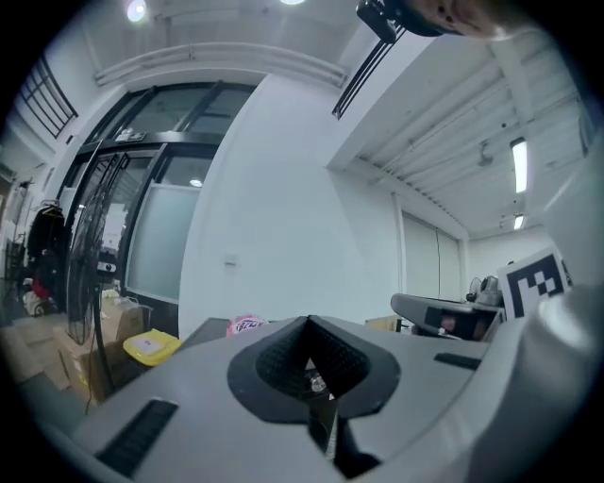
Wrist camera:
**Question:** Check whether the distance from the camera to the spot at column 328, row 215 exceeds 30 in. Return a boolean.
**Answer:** true

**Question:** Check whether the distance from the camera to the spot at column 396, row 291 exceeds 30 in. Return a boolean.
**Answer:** true

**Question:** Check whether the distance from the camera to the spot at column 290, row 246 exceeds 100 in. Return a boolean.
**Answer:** false

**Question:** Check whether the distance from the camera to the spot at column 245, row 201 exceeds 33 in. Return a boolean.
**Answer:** true

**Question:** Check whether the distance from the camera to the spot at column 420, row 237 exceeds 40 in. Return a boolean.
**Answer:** true

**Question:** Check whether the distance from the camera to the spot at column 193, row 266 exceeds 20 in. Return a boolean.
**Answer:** true

